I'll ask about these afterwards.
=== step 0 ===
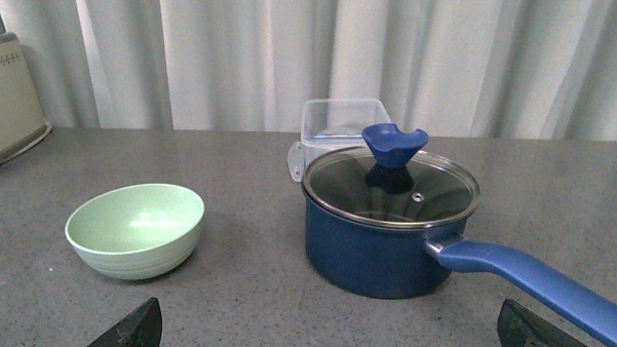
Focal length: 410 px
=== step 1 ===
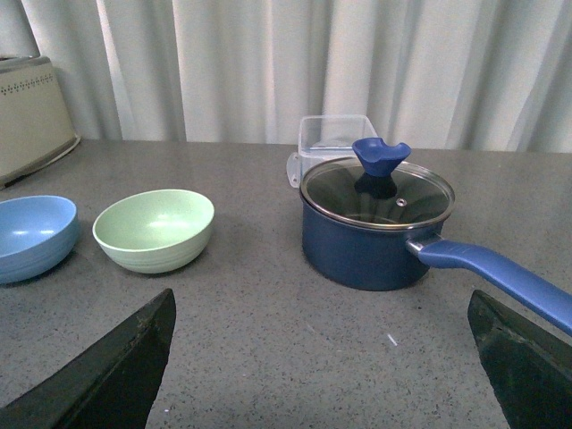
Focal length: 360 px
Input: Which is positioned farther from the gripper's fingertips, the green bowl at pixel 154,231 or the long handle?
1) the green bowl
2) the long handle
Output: 1
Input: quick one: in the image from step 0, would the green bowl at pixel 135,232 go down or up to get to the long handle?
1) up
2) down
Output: 2
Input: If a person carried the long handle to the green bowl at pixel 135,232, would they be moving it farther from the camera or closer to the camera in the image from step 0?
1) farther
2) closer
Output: 1
